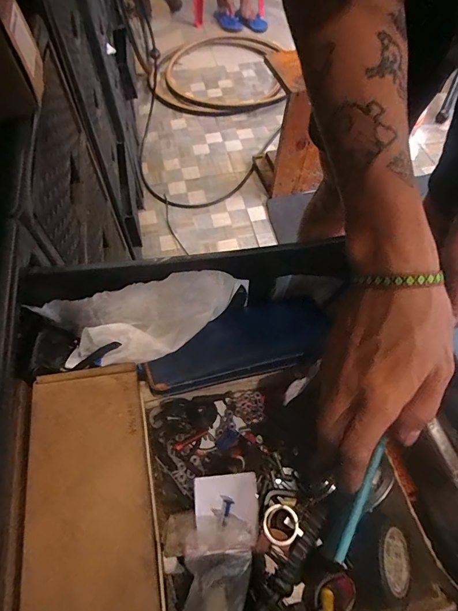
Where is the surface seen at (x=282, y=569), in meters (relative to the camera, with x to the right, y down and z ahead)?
(0.043, 0.213, 0.292)

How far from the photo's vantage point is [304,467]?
1.117 feet

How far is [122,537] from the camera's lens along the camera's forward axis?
0.795ft

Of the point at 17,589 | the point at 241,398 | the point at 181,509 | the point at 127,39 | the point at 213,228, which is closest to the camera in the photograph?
the point at 17,589

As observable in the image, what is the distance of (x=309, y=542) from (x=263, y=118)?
1738 mm

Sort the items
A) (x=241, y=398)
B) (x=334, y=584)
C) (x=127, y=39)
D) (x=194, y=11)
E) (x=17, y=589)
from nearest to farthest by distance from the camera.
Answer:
(x=17, y=589), (x=334, y=584), (x=241, y=398), (x=127, y=39), (x=194, y=11)

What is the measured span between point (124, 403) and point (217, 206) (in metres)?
1.180

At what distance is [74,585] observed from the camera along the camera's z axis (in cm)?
22.3

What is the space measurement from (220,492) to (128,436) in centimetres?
9.6

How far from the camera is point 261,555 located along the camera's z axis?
29.9cm

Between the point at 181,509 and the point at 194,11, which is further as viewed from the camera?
the point at 194,11

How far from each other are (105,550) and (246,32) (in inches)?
102.31

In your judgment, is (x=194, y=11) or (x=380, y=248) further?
(x=194, y=11)

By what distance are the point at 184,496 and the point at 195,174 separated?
1.358 meters

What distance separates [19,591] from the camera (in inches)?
8.45

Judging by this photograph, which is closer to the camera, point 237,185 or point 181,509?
point 181,509

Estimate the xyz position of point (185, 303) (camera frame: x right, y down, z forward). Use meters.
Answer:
(-0.040, -0.002, 0.335)

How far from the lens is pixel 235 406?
37.6cm

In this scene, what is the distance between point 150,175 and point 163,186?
9.4 centimetres

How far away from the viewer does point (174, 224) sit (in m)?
1.337

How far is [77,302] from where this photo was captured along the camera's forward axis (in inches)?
12.10

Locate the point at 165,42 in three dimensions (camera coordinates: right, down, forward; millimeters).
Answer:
(-362, -1507, 2079)

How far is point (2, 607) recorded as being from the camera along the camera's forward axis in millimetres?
205
